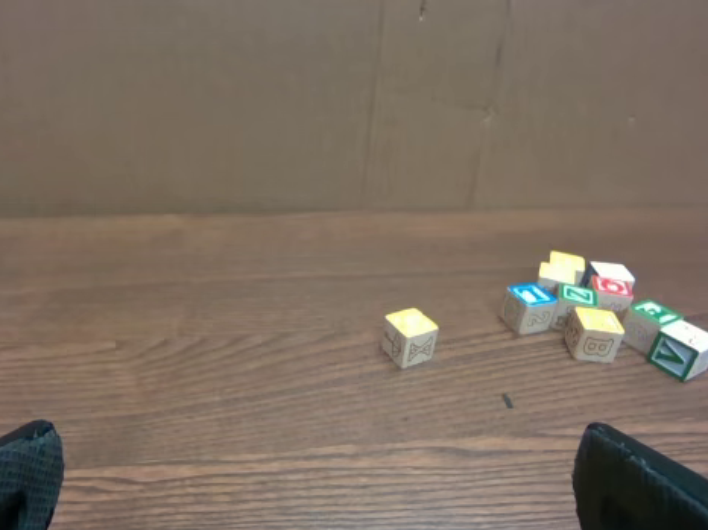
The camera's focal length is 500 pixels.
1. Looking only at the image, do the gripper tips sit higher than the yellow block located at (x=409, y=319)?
No.
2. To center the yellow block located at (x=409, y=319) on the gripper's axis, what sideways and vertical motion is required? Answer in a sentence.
To center the yellow block located at (x=409, y=319) on the tool axis, the gripper moves 7.4 centimetres right and 12.3 centimetres down.
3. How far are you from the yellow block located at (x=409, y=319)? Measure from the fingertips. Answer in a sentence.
The yellow block located at (x=409, y=319) lies roughly 29.0 centimetres from the fingertips.
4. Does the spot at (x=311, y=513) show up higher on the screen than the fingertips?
No.
